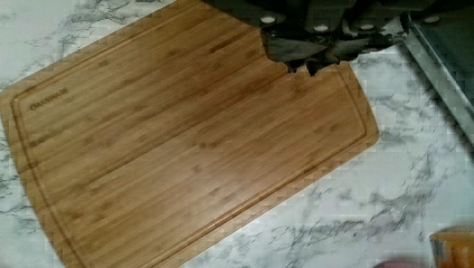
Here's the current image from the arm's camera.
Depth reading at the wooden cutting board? Somewhere near 42.5 cm.
